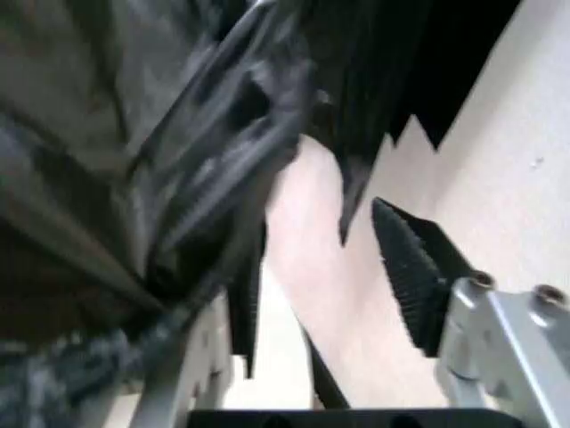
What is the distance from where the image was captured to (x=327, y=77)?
1.353ft

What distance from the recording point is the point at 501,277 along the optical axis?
0.968 feet

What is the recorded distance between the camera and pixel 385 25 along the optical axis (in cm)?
33.3

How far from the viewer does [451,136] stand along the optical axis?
314 millimetres

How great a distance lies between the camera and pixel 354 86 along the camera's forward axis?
0.39 m

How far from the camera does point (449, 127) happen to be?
0.26 metres

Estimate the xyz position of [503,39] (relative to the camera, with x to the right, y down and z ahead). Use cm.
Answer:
(20.6, -12.5, 26.6)

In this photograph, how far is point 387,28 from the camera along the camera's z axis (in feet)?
1.06

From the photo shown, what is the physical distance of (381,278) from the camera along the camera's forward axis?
1.355 ft

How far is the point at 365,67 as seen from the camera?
36.4 cm
